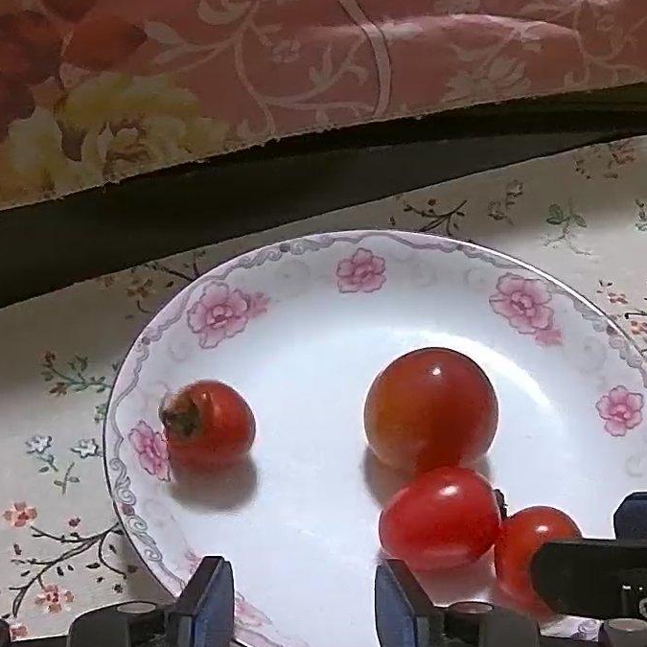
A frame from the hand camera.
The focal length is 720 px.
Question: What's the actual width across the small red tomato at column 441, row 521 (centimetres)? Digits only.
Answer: 3.5

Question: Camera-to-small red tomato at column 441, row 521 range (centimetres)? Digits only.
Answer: 19.6

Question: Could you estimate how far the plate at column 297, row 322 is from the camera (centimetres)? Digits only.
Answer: 27.3

